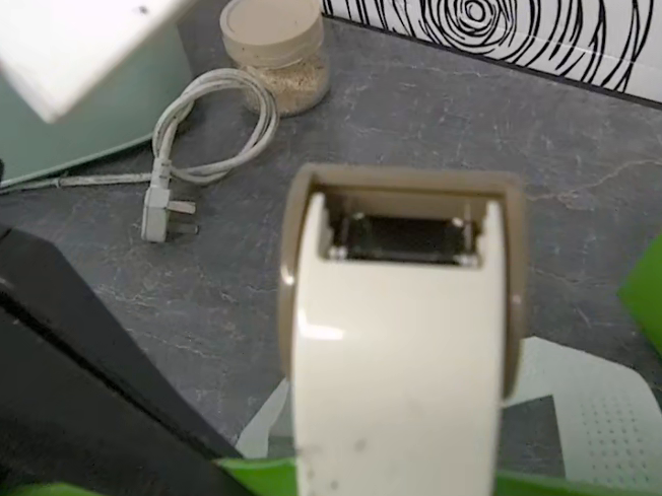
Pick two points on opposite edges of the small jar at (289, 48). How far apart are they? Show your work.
True size ≈ 6.9 cm
Edge pixels: (233, 58), (323, 43)
Apparent size = √((323 − 233)² + (58 − 43)²) = 91 px
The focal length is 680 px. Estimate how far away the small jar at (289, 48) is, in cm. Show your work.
Distance from the camera = focal length × true size ÷ apparent size = 680 × 6.9 ÷ 91 = 51.6 cm
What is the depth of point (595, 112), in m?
0.542
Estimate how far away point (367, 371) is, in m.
0.068
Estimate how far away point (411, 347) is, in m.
0.068
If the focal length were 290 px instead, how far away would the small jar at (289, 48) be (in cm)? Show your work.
Distance from the camera = focal length × true size ÷ apparent size = 290 × 6.9 ÷ 91 = 22.0 cm
